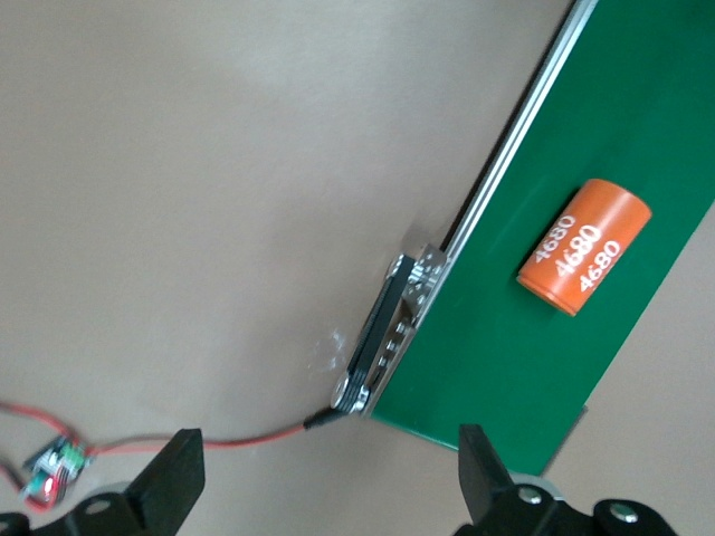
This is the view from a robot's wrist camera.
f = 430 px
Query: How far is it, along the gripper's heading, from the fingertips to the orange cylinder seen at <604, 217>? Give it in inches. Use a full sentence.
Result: In the gripper's forward direction, the gap from the tips to the orange cylinder seen at <604, 217> measures 5 in.
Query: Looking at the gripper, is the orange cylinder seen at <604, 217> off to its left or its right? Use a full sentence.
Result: Measured against the claw, the orange cylinder seen at <604, 217> lies right.
